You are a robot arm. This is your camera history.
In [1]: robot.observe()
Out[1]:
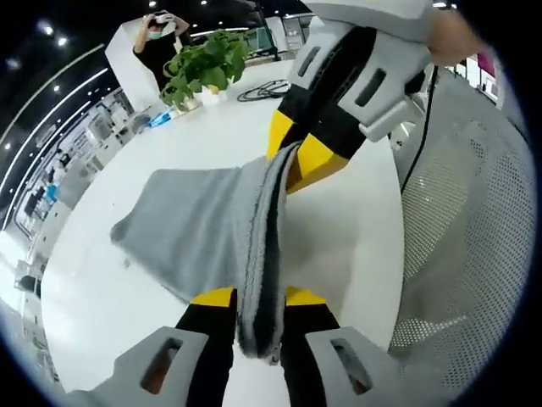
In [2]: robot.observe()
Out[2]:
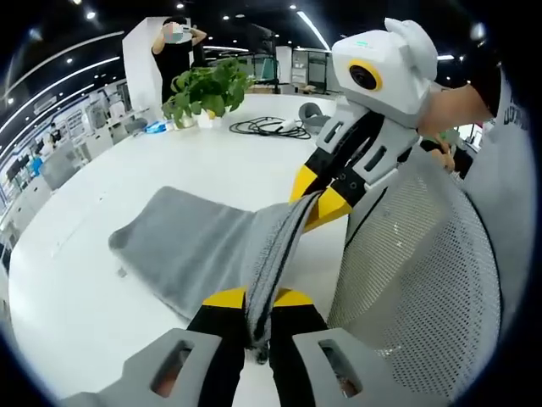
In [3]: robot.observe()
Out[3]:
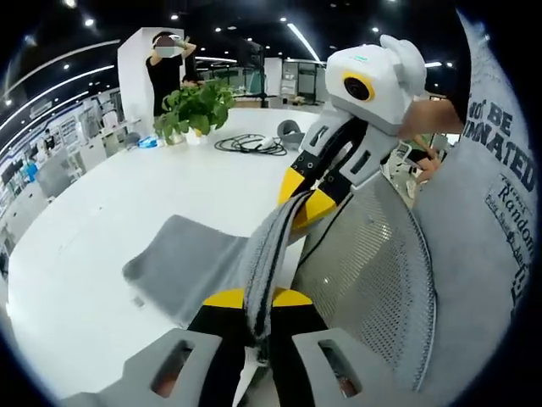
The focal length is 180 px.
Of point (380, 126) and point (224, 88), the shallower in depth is point (380, 126).
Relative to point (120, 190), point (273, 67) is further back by 4421 mm.
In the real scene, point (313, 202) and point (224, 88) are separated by 770 mm, point to point.
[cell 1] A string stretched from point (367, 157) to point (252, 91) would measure 569 mm.
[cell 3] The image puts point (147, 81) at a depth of 2040 mm.
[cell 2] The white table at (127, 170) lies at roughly 476 mm from the camera.
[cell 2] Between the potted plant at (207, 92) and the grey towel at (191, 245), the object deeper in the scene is the potted plant.
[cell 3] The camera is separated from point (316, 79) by 4823 mm.
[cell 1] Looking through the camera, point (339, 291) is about 140 mm away.
